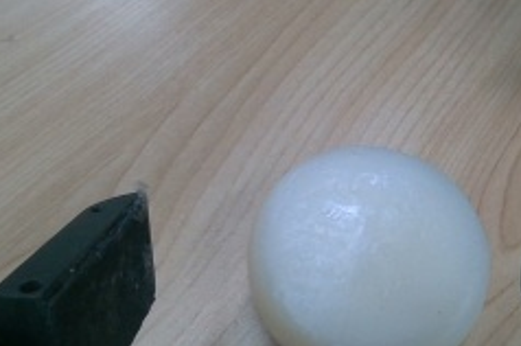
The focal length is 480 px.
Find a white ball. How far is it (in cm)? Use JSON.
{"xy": [371, 246], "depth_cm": 11.9}
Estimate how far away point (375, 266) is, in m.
0.117
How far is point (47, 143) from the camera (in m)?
0.176
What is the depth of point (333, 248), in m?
0.119
